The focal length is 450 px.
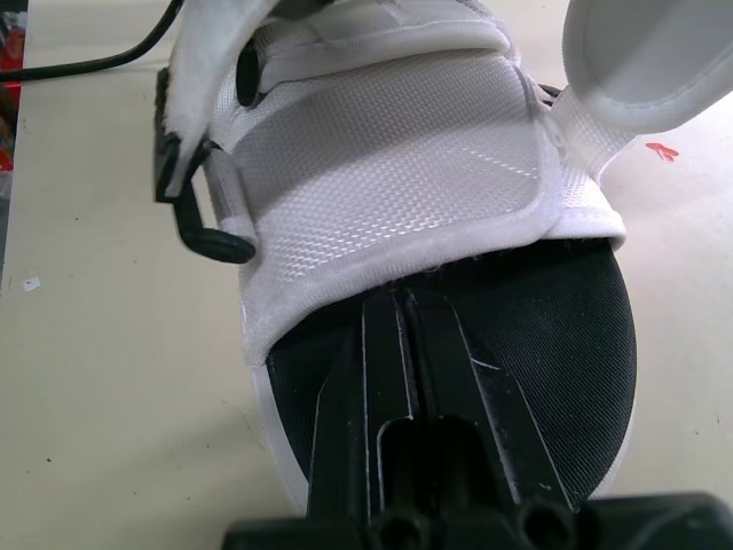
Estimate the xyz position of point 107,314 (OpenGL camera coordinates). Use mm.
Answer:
(-78, -11, -132)

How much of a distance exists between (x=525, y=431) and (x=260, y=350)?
60 mm

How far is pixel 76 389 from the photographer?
11.8cm

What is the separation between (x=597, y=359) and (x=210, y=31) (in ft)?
0.327

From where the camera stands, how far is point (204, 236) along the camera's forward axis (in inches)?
3.36

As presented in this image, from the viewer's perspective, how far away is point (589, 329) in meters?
0.100

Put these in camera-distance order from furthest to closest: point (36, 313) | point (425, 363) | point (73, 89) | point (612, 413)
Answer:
point (73, 89) > point (36, 313) > point (612, 413) > point (425, 363)

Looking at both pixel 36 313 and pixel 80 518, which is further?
pixel 36 313

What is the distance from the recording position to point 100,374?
0.397 feet

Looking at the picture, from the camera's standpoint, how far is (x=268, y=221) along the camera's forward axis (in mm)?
95

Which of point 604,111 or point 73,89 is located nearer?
point 604,111

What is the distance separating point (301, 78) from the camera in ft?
0.349

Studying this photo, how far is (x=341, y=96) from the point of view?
10.5 cm

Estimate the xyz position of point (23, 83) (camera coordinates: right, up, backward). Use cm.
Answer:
(-16.0, 9.1, -20.6)

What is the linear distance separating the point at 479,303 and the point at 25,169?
0.589ft

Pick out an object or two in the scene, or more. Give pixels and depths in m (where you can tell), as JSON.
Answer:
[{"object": "white mesh band", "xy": [378, 245]}, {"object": "sandal", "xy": [389, 150], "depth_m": 0.098}]

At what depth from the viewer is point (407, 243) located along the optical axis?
0.280 feet

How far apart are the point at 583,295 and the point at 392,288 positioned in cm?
4.8
